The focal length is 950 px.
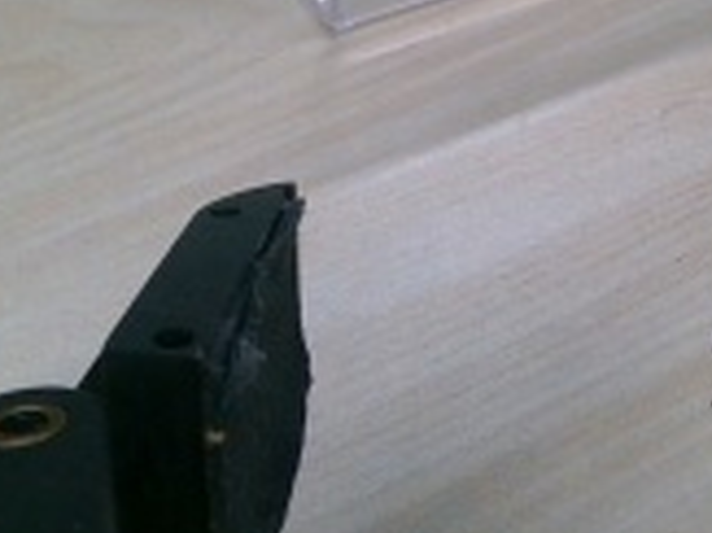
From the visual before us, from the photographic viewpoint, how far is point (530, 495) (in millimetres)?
142

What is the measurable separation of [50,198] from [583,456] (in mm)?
98

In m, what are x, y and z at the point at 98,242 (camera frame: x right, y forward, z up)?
(-0.042, 0.161, 0.004)

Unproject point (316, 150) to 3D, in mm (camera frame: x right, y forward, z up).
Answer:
(-7, 174, 21)

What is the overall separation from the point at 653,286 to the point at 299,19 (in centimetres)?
8.7

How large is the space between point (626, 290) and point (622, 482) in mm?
34

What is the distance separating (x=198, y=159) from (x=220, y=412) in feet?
0.332

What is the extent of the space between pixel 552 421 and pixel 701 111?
76mm

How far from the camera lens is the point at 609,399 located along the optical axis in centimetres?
15.0

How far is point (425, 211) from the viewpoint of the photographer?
6.59 inches

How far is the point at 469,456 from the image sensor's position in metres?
0.145

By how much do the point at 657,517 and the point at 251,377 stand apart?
3.26 inches

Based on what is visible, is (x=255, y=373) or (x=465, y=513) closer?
(x=255, y=373)

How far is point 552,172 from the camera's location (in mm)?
173

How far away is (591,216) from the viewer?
16.9 cm

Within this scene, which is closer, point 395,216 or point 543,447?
point 543,447

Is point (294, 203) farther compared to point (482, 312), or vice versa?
point (482, 312)

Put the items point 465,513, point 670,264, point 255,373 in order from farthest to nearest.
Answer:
point 670,264, point 465,513, point 255,373

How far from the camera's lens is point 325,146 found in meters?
0.174

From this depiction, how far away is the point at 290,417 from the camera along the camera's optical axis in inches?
3.99

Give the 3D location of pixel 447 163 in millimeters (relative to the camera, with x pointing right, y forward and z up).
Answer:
(17, 173, 19)

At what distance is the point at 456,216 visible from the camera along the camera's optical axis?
0.167m

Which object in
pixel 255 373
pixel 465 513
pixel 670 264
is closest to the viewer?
pixel 255 373
